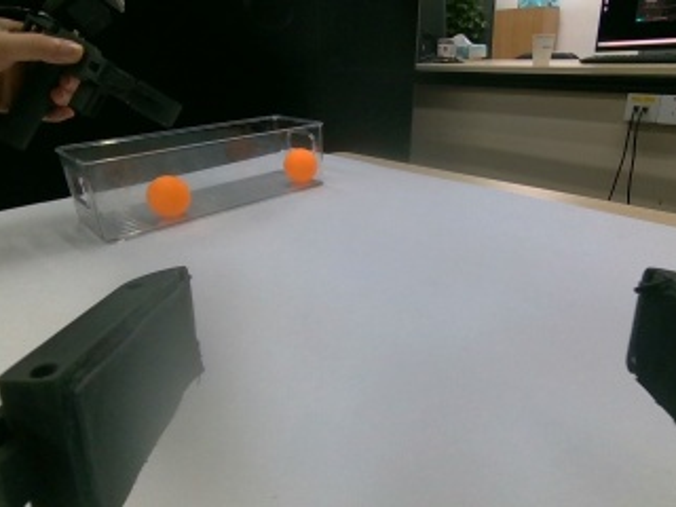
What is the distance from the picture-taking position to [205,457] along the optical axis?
0.194 m

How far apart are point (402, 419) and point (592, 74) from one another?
150.9 cm

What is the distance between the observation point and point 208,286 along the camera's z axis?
0.336 metres

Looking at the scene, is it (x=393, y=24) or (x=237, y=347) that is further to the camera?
(x=393, y=24)

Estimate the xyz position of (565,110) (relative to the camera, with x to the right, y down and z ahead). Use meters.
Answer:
(0.744, -0.467, 1.449)

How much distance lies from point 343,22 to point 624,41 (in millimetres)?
1167

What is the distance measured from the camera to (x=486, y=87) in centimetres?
162.8

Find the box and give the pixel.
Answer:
(115, 159)

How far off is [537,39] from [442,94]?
38.5cm

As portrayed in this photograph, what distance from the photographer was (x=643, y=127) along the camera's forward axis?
1304mm

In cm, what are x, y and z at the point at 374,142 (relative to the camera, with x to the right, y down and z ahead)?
(9.1, -26.9, 111.1)

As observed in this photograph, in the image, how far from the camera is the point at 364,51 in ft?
3.343

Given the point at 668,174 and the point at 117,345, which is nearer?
the point at 117,345

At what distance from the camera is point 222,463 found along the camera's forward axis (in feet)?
0.625

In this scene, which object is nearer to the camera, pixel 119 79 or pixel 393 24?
pixel 119 79

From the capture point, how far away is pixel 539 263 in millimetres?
331

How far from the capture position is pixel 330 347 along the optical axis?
0.257 meters

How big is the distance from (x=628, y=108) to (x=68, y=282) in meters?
1.488
